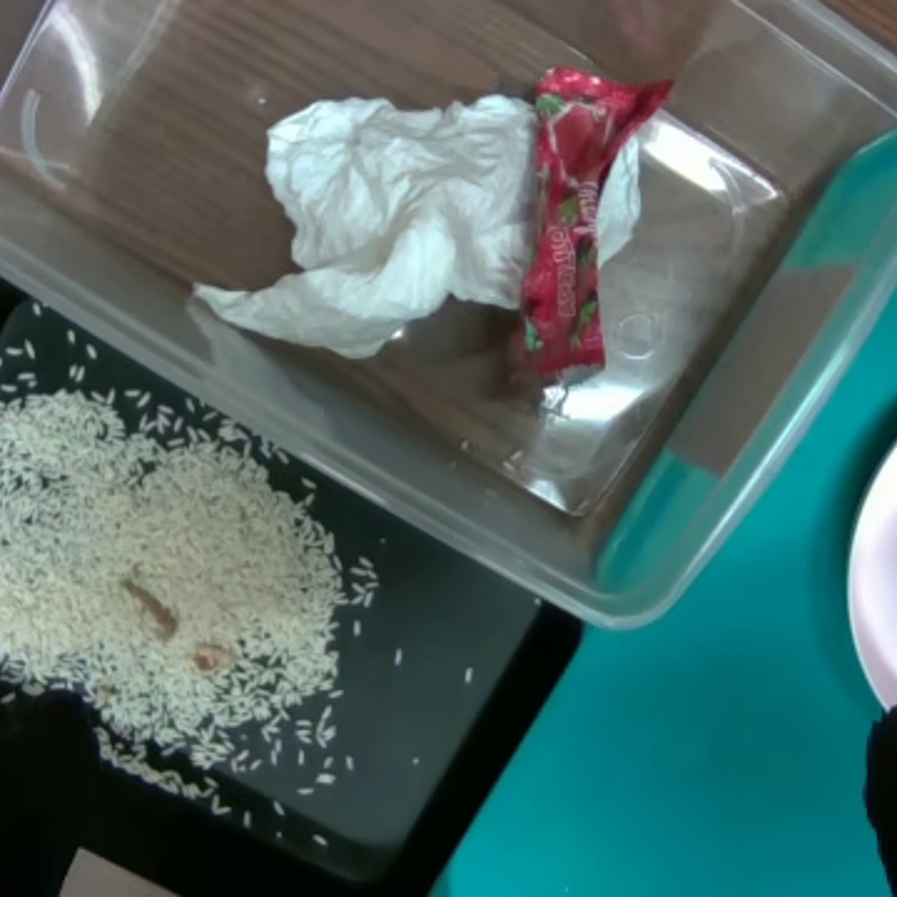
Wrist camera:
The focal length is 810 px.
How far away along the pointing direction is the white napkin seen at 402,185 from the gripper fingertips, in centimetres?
22.1 cm

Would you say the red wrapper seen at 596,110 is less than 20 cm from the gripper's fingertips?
nope

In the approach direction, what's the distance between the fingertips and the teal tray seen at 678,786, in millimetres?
182 mm

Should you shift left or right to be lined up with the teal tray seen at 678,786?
right

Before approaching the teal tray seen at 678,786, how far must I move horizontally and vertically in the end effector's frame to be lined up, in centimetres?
right by 8.4 cm, down by 21.5 cm

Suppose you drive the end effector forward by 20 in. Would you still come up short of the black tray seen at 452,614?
nope

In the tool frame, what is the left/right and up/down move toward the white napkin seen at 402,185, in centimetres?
left by 2.9 cm, up by 3.2 cm

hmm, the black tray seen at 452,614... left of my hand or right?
left

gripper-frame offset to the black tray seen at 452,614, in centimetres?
left by 1.5 cm, down by 14.0 cm, forward by 20.6 cm

